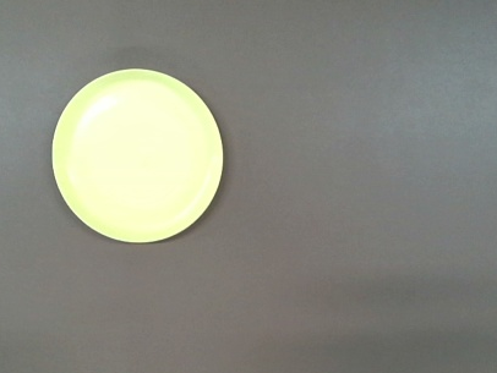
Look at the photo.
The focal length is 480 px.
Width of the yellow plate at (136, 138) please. 183 mm
